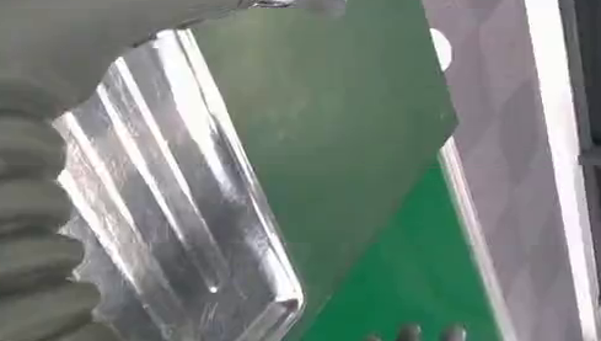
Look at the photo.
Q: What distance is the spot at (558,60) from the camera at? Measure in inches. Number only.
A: 87.4
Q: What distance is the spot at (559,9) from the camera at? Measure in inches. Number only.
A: 85.2
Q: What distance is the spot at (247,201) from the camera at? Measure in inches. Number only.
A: 15.3
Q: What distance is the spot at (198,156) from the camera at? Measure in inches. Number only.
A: 14.3
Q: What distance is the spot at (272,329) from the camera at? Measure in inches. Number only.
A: 15.9
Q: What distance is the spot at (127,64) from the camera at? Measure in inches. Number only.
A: 12.7
